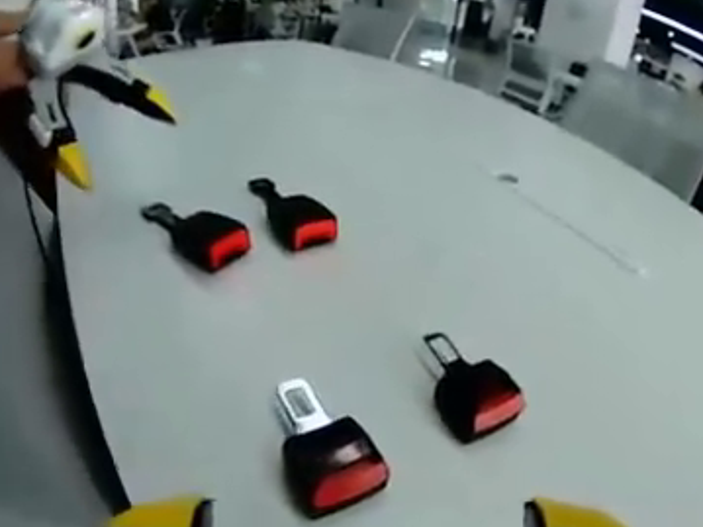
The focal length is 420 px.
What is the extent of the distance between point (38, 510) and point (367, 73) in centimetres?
128.1

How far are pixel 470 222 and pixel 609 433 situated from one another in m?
0.288

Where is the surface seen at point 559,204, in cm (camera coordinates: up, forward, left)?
(9.7, 56.7, -31.1)

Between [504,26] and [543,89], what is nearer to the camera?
[543,89]

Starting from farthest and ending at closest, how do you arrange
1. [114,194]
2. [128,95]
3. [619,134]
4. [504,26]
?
[504,26]
[619,134]
[114,194]
[128,95]

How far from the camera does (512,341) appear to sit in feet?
1.056

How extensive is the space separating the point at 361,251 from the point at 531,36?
17.697 ft

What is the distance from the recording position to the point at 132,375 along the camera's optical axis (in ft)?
0.832

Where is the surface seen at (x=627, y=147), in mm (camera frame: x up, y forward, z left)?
(347, 929, -751)

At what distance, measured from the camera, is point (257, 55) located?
1.352 m

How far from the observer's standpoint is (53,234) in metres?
0.398

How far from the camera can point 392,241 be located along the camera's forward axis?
418 mm

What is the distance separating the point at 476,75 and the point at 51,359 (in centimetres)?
499.4

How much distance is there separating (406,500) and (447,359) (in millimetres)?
113

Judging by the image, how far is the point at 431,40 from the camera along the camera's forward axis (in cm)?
506.8

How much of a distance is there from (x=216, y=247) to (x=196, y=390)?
129 mm

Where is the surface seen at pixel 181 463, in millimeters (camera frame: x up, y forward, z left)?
(-114, 208, 101)

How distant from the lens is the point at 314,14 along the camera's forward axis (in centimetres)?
502.5

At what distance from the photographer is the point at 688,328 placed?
37.7cm

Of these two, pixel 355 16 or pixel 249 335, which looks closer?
pixel 249 335

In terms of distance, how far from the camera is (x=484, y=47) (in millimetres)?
4881

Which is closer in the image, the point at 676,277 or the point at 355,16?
the point at 676,277

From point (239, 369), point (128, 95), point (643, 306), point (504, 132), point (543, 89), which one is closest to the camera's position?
point (239, 369)
